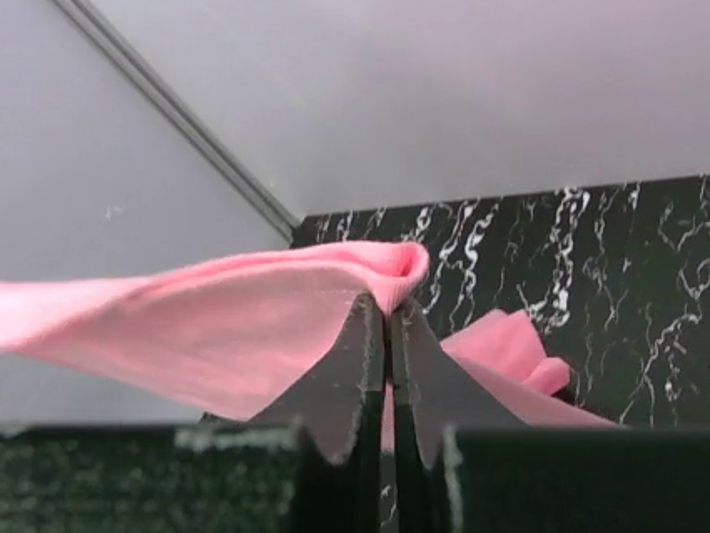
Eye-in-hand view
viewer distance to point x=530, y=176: 88 centimeters.
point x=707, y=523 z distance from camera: 3 centimeters.
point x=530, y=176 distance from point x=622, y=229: 15 centimeters.
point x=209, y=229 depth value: 109 centimeters.
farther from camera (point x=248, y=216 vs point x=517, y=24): Point x=248, y=216.
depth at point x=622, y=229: 78 centimeters.
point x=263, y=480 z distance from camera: 3 centimeters.
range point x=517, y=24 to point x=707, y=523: 72 centimeters.
